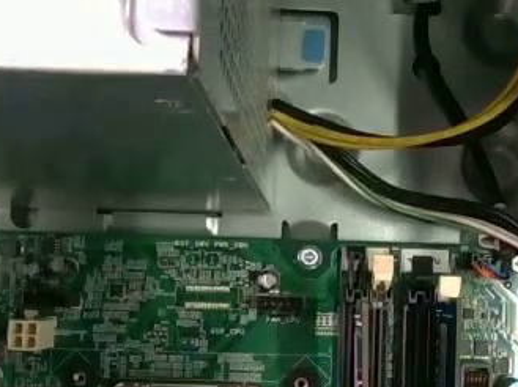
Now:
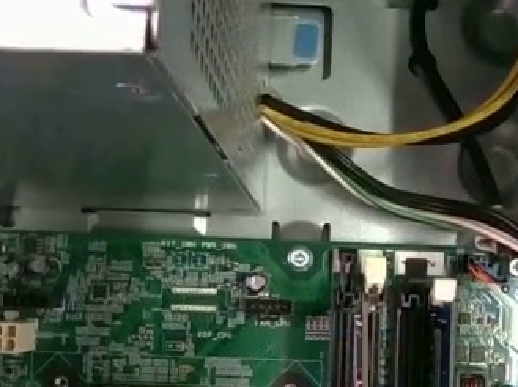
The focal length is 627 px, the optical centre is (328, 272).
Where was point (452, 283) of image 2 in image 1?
[457, 280]
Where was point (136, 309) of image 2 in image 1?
[151, 306]
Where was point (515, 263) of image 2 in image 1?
[517, 260]
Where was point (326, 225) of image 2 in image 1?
[334, 225]
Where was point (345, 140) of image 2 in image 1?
[353, 143]
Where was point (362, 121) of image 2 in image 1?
[369, 124]
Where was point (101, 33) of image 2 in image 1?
[144, 56]
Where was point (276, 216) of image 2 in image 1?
[285, 215]
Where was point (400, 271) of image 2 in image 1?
[407, 268]
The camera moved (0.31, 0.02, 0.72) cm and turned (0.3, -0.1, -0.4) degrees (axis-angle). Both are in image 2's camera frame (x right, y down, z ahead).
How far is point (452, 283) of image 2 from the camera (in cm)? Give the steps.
Same point in image 1: (457, 280)
Lens distortion: small
Without the rotation = (457, 280) rotated by (-0.3, 0.1, 0.4) degrees = (458, 284)
Disparity in x = 458 − 452 = 6 px, too small to triangulate
Estimated depth ≈ 19.1 cm
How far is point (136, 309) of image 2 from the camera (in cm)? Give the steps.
Same point in image 1: (151, 306)
Lens distortion: small
Without the rotation = (151, 306) rotated by (-0.3, 0.1, 0.4) degrees = (152, 308)
Disparity in x = 152 − 136 = 16 px
Pixels from centre = 152 − 328 = -176 px
Depth = (focal length × move right − pixels from centre × move ahead) ÷ disparity = (627 × 0.31 − (-176) × 0.72) ÷ 16 = (194.37 − (-126.72)) ÷ 16 = 321.09 ÷ 16 = 20.1 cm
